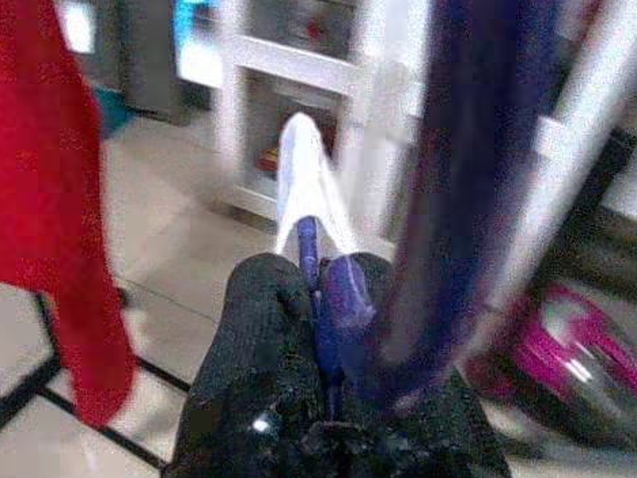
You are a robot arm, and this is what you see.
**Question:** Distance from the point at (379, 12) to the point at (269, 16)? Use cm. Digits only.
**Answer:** 25.8

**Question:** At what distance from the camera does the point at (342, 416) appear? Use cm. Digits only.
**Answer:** 6.7

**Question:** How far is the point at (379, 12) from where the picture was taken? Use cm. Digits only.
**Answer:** 84.5

